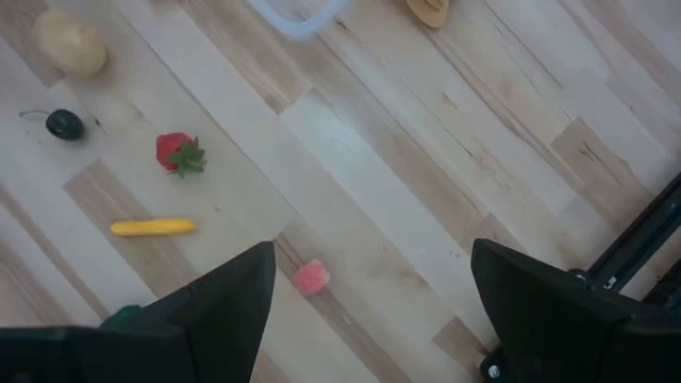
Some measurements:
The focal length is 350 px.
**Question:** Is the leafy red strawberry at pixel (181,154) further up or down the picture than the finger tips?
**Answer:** up

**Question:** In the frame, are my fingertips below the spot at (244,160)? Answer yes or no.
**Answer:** yes

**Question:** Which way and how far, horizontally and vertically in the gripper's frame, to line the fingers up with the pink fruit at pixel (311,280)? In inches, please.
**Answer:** left by 1.4 in; down by 4.2 in

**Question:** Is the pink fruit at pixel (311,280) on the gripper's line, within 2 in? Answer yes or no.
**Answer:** no

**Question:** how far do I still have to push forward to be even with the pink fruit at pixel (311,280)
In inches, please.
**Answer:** around 5.5 in

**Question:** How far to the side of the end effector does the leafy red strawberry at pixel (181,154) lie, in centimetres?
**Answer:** left by 13.8 cm

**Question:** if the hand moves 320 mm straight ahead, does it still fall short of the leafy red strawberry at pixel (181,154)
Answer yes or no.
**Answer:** no

